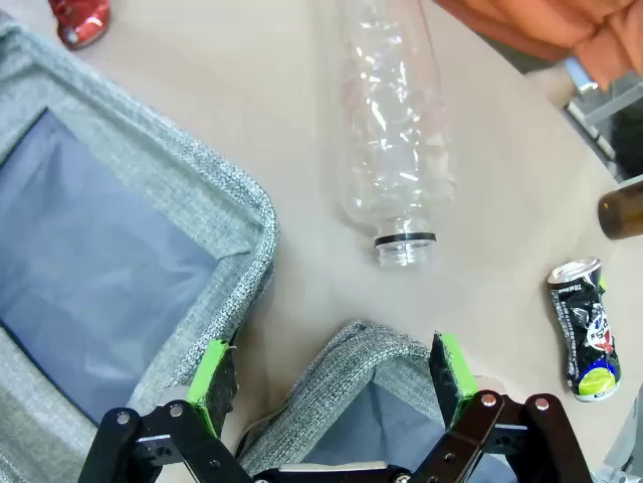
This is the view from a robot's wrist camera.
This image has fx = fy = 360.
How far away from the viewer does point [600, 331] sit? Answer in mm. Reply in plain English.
Looking through the camera, point [600, 331] is about 246 mm away.
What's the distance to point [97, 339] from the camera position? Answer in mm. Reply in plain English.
The z-distance from the camera to point [97, 339] is 221 mm.
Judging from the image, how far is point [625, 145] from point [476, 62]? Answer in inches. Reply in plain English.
Point [625, 145] and point [476, 62] are 69.2 in apart.
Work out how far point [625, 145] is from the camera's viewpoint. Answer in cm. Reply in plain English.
Measured from the camera, point [625, 145] is 133.2 cm away.
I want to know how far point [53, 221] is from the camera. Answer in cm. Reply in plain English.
Along the camera's viewing axis, point [53, 221] is 22.7 cm out.
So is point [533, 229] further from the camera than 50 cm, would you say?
No
